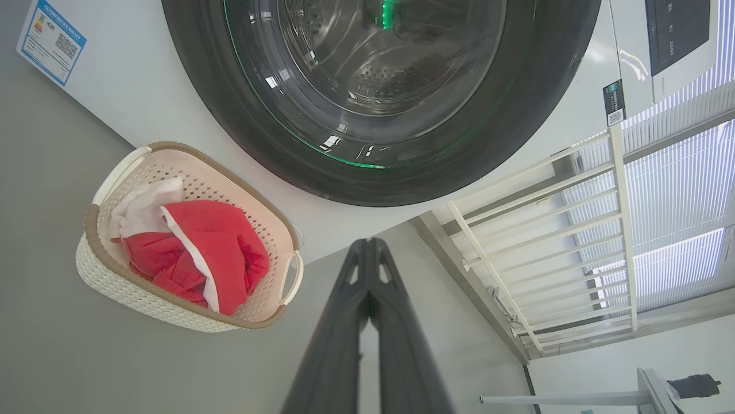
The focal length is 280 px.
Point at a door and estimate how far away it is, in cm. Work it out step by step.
Pixel: (517, 114)
Edge pixels: (204, 103), (557, 103)
Span in the image = 557 - 204 = 353 px
Actual span ≈ 44.9 cm
Distance = focal length × actual span / span in the image = 280 × 44.9 / 353 = 35.6 cm
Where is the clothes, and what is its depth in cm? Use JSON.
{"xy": [207, 246], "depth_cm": 38.3}
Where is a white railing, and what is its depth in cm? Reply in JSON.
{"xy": [625, 230], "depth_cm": 156.1}
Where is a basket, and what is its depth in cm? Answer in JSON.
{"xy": [143, 296], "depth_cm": 33.2}
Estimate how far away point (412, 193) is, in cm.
43.6
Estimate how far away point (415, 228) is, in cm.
160.1
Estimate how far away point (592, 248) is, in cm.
169.5
